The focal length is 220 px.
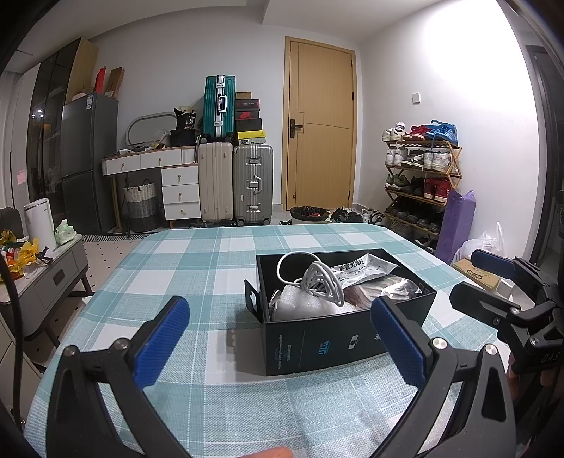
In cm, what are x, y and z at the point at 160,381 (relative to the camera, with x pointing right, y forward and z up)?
(-11.5, 14.6, -13.9)

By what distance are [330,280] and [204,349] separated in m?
0.151

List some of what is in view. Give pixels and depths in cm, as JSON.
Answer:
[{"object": "teal-and-white checked cloth", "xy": [197, 268], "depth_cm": 36.1}]

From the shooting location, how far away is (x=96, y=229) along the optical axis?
1576 millimetres

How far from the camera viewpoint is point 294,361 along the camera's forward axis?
0.550ft

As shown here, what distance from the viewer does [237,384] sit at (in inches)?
6.27

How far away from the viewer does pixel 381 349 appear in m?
0.187

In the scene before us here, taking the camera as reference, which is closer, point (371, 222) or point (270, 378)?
point (270, 378)

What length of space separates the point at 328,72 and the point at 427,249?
221.3 centimetres

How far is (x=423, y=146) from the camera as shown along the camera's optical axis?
1226 millimetres

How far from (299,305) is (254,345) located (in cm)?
7.8

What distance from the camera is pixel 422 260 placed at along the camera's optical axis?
40.4cm

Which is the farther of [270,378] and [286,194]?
[286,194]

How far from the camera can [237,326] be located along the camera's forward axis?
238 mm

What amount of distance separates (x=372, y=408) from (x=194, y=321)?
0.717 ft

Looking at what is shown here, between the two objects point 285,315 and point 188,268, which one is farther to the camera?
point 188,268

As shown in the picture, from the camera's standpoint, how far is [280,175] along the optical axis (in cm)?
236.0

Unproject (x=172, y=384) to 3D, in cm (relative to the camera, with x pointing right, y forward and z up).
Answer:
(-10.1, 14.7, -14.0)
